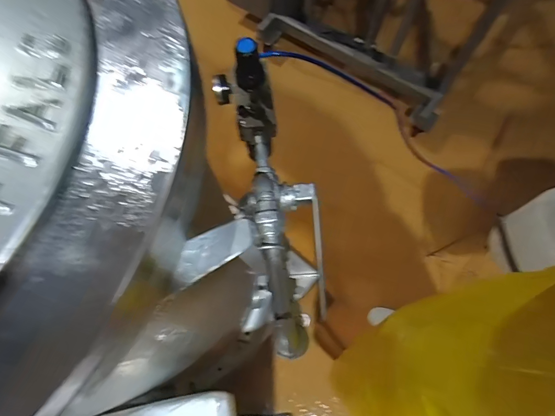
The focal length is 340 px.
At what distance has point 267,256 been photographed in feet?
1.369

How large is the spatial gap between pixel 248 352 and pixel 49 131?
1190 mm

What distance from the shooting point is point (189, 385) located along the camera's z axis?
3.925 ft

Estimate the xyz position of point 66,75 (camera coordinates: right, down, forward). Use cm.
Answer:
(-18.1, -11.4, 29.2)

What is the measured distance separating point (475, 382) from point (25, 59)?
1.011m

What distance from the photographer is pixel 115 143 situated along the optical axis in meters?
0.283

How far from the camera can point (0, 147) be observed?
0.260 meters

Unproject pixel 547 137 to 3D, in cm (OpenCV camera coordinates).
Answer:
(139.6, -36.3, 178.0)

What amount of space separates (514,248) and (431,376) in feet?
1.459

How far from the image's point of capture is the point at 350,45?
175.7 cm

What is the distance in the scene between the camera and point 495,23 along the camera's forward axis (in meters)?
1.908

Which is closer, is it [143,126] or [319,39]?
[143,126]

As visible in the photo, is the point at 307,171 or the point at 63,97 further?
the point at 307,171

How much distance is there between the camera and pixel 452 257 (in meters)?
1.525

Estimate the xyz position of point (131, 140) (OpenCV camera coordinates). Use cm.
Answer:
(-12.1, -5.6, 28.2)

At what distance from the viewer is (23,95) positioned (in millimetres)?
276

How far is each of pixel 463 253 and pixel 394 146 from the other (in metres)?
0.689

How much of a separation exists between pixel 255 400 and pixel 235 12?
2.061 metres

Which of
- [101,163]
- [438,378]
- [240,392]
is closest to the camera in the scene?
[101,163]

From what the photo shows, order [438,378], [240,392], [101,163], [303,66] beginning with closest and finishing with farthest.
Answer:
1. [101,163]
2. [438,378]
3. [240,392]
4. [303,66]

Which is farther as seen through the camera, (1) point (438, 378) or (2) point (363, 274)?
(2) point (363, 274)

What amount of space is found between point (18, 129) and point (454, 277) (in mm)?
1607

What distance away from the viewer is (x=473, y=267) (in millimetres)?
1483
